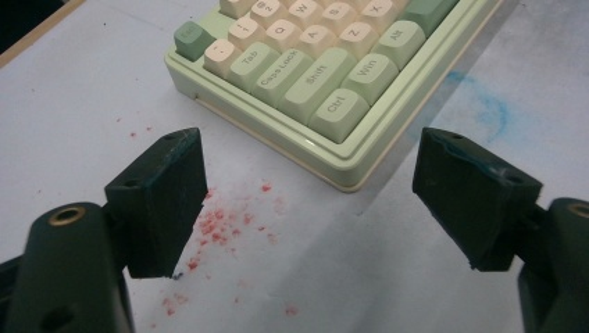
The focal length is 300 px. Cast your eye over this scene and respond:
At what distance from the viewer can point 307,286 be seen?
0.12 m

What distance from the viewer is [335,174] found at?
13.0cm

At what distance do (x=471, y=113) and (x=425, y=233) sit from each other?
0.209 feet

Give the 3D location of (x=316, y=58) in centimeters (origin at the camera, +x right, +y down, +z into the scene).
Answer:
(1.0, -5.4, 14.9)

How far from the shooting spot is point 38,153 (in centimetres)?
21.9

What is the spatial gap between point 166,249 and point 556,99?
0.17 meters

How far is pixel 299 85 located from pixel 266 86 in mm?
16

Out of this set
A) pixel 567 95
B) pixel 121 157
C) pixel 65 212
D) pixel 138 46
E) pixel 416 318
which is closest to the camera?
pixel 65 212

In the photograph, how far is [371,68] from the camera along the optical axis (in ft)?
0.44

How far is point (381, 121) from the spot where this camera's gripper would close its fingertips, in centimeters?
4.2

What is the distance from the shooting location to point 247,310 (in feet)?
0.41

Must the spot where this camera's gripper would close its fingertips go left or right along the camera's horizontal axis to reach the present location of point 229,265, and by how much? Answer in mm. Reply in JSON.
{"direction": "left", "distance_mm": 34}

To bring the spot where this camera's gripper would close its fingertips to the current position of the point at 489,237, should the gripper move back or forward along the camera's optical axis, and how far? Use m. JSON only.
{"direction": "back", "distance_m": 0.032}

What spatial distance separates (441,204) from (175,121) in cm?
16.5

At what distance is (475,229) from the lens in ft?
0.26

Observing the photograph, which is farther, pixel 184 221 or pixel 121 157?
pixel 121 157

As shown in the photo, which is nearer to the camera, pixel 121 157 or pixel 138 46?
pixel 121 157

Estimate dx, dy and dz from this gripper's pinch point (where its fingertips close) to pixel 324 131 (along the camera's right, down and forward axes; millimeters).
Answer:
(8, -11, 22)

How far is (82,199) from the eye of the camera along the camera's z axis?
18.3 centimetres

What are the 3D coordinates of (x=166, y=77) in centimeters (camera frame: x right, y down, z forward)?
(-9.5, -6.7, 22.2)

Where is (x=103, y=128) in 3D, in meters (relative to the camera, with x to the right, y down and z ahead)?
(-0.135, -0.027, 0.212)

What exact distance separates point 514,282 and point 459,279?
0.058 ft

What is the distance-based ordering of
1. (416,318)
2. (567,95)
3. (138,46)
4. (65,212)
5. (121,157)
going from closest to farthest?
1. (65,212)
2. (416,318)
3. (567,95)
4. (121,157)
5. (138,46)

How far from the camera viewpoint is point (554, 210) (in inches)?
2.70

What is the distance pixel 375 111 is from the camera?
13.0 centimetres

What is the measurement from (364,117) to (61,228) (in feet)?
0.37

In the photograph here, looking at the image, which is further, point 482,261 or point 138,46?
point 138,46
